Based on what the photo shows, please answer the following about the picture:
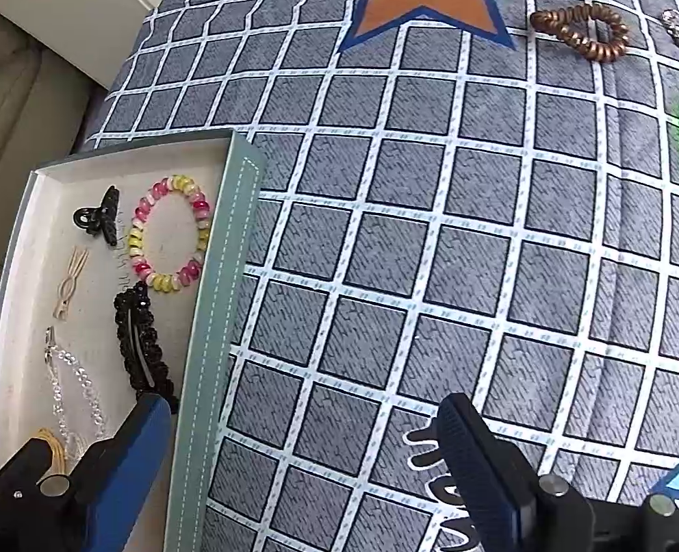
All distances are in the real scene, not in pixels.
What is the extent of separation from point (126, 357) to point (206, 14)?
0.282 meters

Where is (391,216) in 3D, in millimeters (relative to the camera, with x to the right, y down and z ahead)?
(26, -30, 208)

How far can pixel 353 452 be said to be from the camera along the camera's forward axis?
0.613ft

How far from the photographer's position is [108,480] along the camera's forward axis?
7.0 cm

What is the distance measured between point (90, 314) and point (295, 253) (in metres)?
0.152

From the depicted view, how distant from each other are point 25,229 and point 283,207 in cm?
23.3

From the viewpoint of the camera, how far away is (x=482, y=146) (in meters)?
0.201

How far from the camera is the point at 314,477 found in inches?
7.44

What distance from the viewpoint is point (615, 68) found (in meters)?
0.185

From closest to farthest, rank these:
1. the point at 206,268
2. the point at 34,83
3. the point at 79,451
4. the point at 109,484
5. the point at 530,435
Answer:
the point at 109,484, the point at 530,435, the point at 206,268, the point at 79,451, the point at 34,83

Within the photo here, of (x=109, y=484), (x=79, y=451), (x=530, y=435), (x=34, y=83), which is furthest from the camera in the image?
(x=34, y=83)

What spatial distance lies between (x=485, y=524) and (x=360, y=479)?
0.118m

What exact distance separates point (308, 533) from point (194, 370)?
100 millimetres

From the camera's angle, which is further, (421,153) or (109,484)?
(421,153)

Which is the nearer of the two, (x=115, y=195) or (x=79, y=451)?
(x=79, y=451)

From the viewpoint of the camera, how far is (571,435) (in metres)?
0.158

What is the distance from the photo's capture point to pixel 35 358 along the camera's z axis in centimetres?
26.3

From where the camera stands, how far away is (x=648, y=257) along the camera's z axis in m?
0.164

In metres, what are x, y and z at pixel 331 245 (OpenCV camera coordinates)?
(-0.004, -0.015, 0.214)

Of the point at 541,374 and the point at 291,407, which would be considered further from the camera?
the point at 291,407

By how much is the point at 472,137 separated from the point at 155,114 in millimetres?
235

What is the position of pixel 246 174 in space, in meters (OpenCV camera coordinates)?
(-0.049, -0.055, 0.217)

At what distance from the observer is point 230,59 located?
27.6cm
